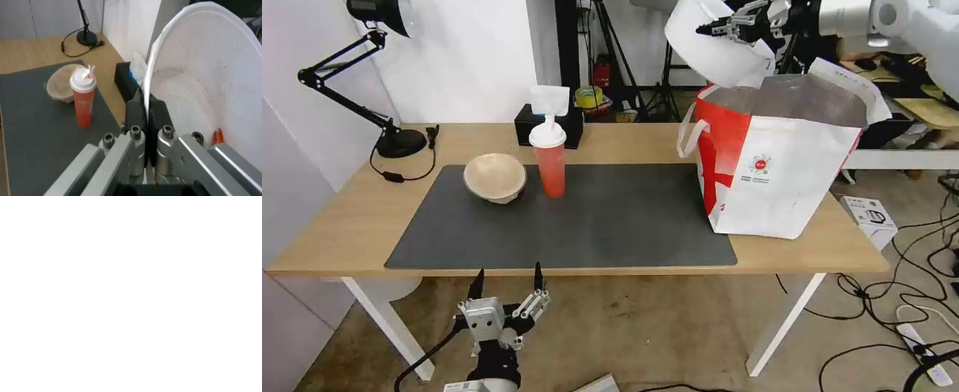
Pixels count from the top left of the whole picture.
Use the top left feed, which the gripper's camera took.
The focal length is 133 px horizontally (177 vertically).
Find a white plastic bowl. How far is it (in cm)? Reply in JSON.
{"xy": [207, 79], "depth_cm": 20.8}
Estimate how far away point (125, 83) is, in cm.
68.9
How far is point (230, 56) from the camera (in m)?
0.187
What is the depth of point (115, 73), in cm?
76.8
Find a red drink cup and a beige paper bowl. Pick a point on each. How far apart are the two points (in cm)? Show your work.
Red drink cup: at (82, 99), depth ~ 47.2 cm
Beige paper bowl: at (58, 85), depth ~ 62.6 cm
Difference in the image plane ~ 17.7 cm
Depth difference = 62.6 - 47.2 = 15.4 cm
Total distance = sqrt(difference in the image plane**2 + depth difference**2) = sqrt(17.7**2 + 15.4**2) = 23.5 cm
